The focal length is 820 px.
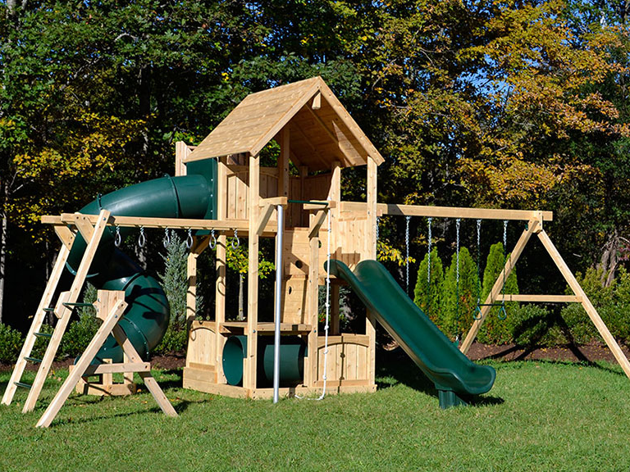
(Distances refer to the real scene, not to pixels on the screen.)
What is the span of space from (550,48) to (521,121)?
6.38ft

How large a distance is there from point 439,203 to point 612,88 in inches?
216

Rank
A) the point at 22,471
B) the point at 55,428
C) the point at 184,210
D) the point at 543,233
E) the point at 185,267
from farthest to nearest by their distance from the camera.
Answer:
the point at 185,267
the point at 543,233
the point at 184,210
the point at 55,428
the point at 22,471

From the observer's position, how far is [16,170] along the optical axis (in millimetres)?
17004

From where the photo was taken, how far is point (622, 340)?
53.3 feet

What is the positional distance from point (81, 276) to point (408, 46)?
41.6ft

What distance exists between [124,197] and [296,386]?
338 centimetres

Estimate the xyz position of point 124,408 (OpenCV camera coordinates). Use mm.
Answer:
(-2266, 2052, 9669)

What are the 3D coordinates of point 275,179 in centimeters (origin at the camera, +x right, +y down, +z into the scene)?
(-59, -83, 1199)

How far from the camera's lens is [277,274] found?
10.5 metres

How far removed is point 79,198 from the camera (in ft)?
60.9

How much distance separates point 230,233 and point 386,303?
93.3 inches

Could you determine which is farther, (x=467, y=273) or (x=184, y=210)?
(x=467, y=273)

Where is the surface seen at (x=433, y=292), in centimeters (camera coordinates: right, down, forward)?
(267, 129, 1844)

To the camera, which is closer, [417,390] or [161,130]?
[417,390]

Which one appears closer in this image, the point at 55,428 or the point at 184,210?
the point at 55,428

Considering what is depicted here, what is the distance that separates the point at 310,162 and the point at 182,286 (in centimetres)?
598

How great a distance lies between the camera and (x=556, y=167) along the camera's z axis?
20.2m

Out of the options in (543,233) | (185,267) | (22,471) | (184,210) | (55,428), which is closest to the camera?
(22,471)

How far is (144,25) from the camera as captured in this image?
1610cm

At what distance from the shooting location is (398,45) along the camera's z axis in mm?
19870

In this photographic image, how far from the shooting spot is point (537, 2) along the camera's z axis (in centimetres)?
2380

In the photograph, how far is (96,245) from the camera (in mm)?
9345
